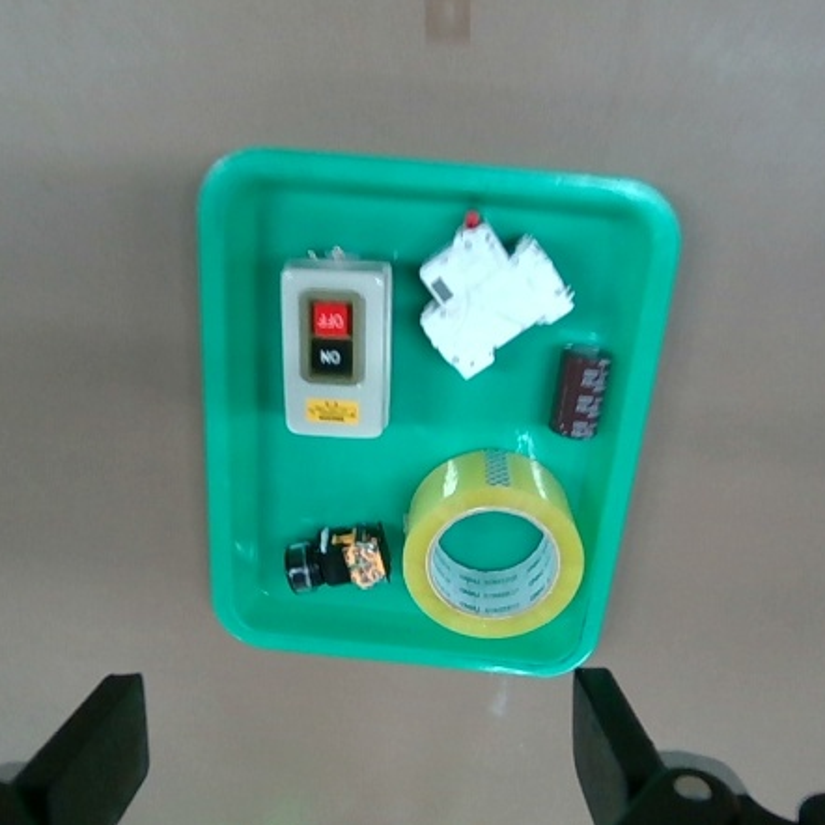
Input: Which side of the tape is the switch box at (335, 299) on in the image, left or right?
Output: left
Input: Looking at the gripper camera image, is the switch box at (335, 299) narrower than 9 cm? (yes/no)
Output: Yes.
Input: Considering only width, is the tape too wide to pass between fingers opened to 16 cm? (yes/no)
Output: No.
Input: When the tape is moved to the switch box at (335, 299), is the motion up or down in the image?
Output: up
